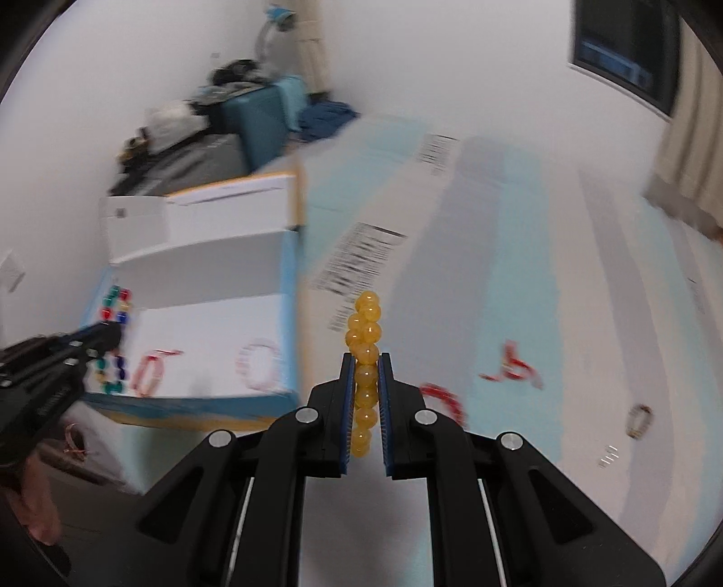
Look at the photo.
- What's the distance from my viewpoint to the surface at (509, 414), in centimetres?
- 30 centimetres
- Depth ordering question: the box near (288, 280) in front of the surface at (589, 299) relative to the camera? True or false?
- true
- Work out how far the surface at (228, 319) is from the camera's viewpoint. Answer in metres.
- 0.40 metres
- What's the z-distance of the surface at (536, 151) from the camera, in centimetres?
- 83 centimetres
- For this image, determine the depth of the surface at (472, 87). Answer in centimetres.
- 78 centimetres
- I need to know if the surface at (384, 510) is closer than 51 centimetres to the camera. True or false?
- true
